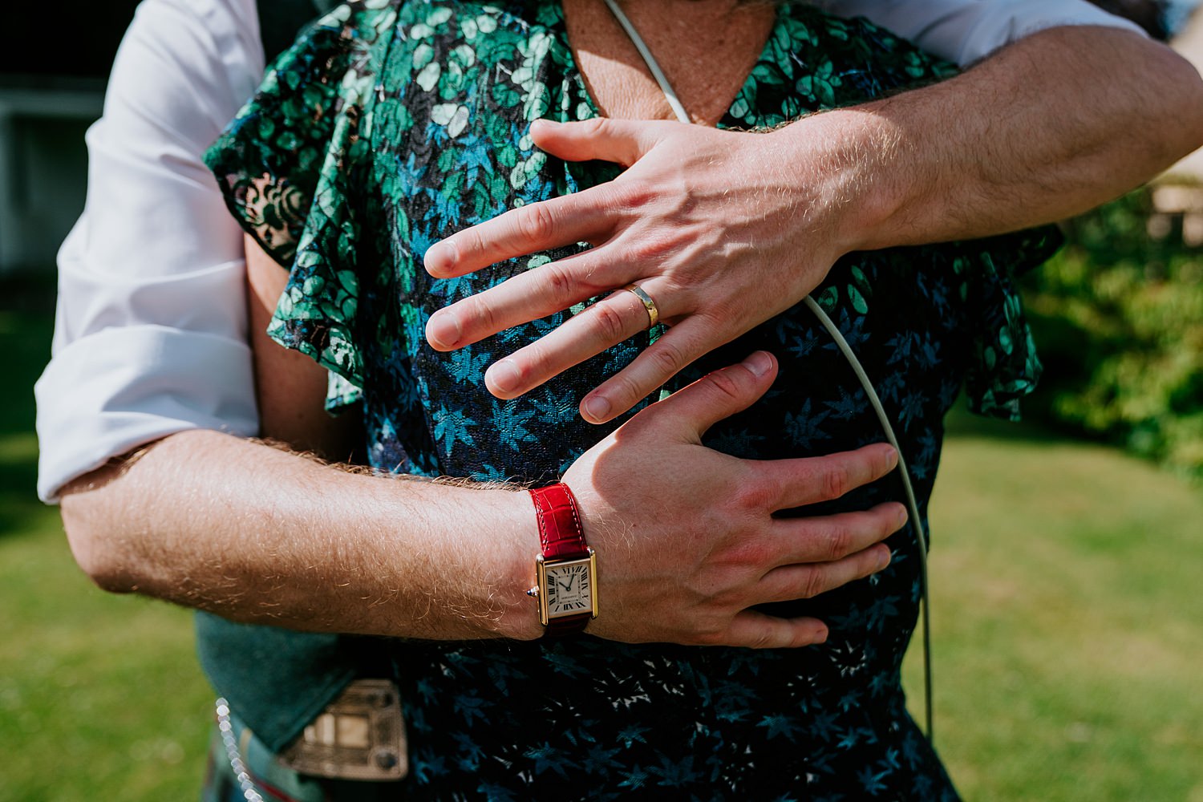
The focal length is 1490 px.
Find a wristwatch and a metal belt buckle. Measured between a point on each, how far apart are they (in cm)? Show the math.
Wristwatch: at (563, 564), depth ~ 61.2 cm
Metal belt buckle: at (354, 736), depth ~ 75.9 cm
Gap across the image ~ 15.1 cm
Depth gap = 75.9 - 61.2 = 14.7 cm
Straight-line distance = sqrt(gap across the image**2 + depth gap**2) = sqrt(15.1**2 + 14.7**2) = 21.1 cm
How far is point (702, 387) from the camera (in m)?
0.627
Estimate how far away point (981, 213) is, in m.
0.679
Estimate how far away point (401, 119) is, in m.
0.635
